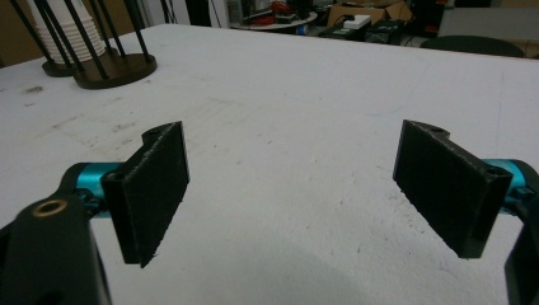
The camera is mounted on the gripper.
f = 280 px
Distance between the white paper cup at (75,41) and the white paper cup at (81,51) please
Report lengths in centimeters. 1.5 centimeters.
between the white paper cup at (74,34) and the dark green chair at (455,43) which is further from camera The dark green chair.
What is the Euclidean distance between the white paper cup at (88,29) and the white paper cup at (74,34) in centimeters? 2.3 centimeters.
